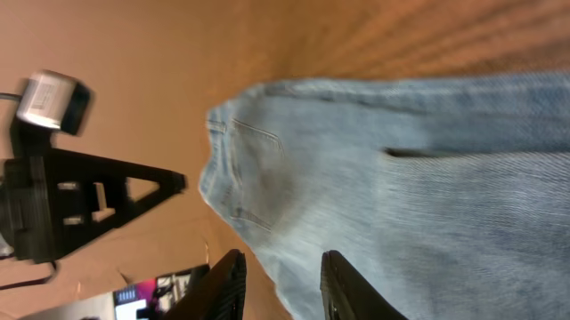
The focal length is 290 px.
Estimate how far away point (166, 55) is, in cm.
74.5
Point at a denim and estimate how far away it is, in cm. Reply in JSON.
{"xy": [404, 173], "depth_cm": 16.8}
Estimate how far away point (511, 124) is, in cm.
11.8
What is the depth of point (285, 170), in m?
0.319
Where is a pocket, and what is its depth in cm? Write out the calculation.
Location: (260, 176)
Endpoints: (259, 128), (261, 225)
Apparent size = √((261 − 259)² + (225 − 128)²) = 97 px
Real size ≈ 13.1 cm
Distance = focal length × real size ÷ apparent size = 290 × 13.1 ÷ 97 = 39.2 cm
